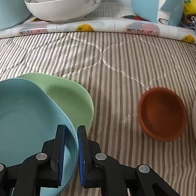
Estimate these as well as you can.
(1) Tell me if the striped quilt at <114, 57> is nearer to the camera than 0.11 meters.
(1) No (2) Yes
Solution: (1) No
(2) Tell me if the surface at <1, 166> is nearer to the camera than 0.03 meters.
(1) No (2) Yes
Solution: (1) No
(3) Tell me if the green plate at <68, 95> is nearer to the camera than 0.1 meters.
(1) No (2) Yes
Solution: (1) No
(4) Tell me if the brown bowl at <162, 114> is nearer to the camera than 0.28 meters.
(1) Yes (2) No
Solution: (1) Yes
